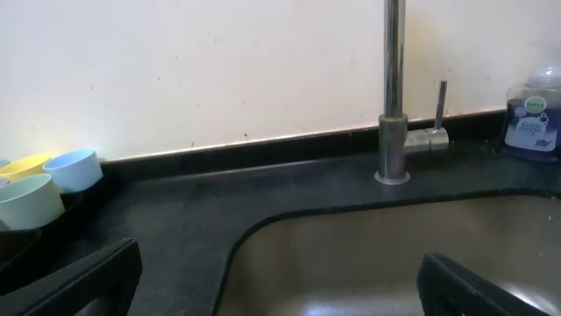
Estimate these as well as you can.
Operator: Is the statement 'the faucet is to the right of the gripper, as the camera sees it' true or false?
Robot: true
Operator: Which vertical line of a 3x3 composition grid lies farther from the faucet: right or left?
Robot: left
